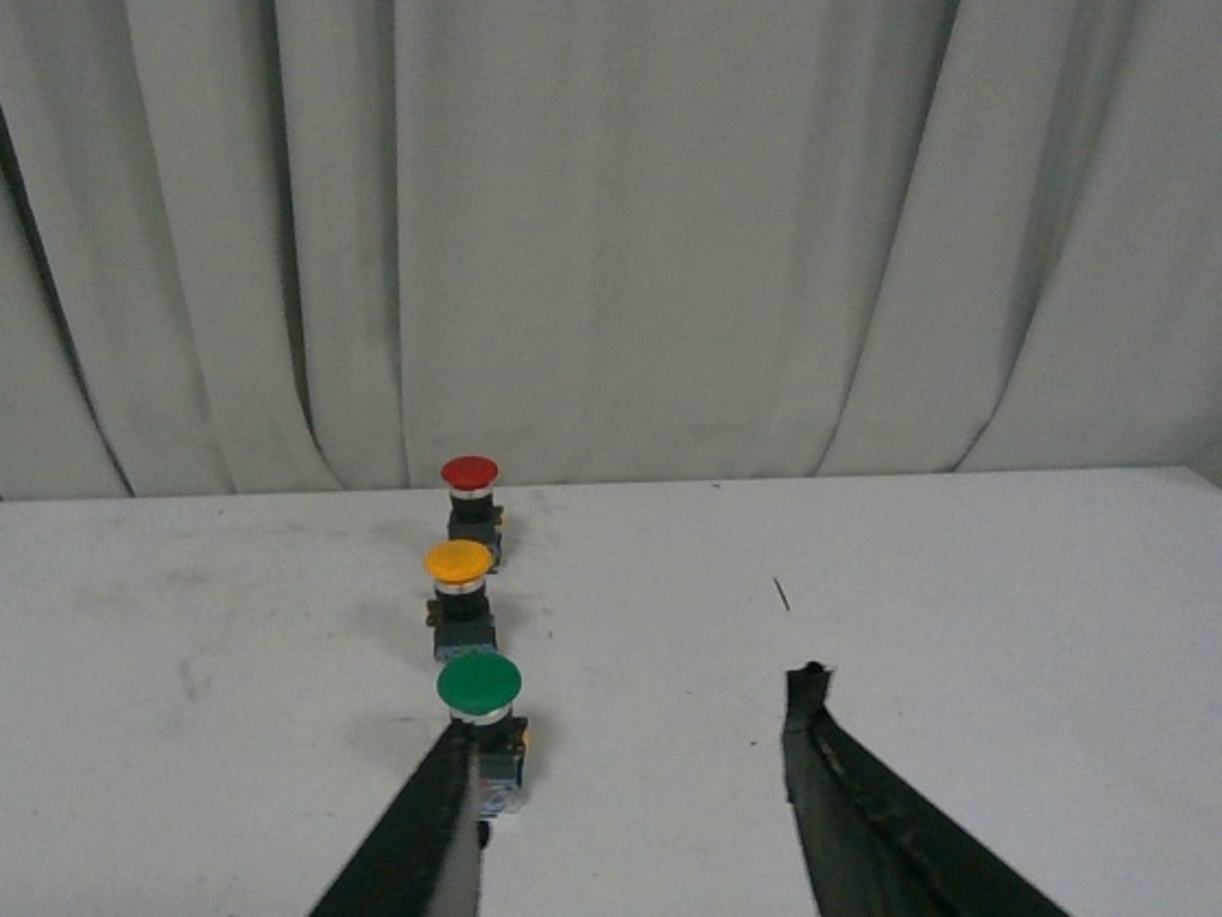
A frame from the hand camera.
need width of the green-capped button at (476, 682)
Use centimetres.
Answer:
3.7cm
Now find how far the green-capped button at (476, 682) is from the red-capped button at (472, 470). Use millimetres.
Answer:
218mm
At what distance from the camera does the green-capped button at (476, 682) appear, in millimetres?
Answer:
393mm
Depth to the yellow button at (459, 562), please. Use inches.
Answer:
18.9in
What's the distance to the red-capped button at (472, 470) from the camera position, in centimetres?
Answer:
58.1cm
